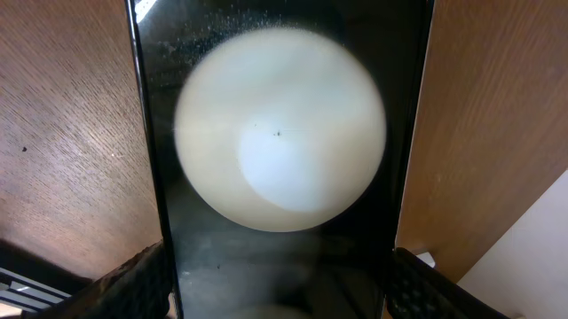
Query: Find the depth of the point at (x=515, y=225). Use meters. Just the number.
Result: 0.608
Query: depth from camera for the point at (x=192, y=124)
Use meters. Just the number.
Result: 0.075
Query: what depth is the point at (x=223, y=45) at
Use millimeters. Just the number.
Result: 69
